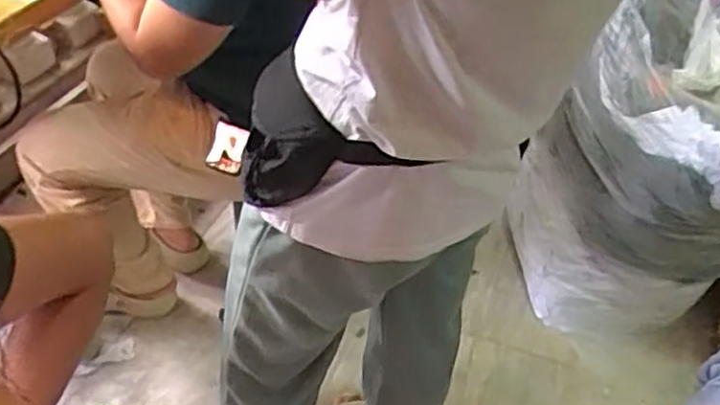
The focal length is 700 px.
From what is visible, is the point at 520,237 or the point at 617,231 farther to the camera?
the point at 520,237

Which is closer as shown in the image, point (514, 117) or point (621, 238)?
point (514, 117)

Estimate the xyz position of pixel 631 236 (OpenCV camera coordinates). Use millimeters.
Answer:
(543, 68, 1357)

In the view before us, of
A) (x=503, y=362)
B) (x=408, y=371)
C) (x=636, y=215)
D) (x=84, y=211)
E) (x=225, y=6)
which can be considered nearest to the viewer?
(x=225, y=6)

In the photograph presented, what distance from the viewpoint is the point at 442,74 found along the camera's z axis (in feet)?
1.862

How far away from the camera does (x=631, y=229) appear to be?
1350mm

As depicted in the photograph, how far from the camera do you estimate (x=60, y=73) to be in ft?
6.359

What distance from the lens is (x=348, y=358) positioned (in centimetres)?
151.6

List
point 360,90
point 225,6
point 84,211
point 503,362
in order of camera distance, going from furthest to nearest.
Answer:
point 503,362, point 84,211, point 225,6, point 360,90

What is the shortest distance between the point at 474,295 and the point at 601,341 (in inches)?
12.29

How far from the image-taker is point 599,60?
1412 mm

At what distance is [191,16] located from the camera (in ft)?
3.062

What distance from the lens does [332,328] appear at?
31.86 inches

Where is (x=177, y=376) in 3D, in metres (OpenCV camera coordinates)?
(-0.350, 0.337, 1.415)

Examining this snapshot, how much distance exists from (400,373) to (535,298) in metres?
0.606

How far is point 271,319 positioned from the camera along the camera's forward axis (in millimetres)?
825

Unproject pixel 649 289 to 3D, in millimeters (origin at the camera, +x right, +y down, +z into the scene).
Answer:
(625, 189, 1462)

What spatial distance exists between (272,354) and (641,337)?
3.321 ft

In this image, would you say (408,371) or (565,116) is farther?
(565,116)

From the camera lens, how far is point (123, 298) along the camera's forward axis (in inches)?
58.85

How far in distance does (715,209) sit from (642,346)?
0.465 metres

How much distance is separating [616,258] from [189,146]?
0.858 metres

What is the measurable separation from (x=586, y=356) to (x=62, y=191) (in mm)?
1109
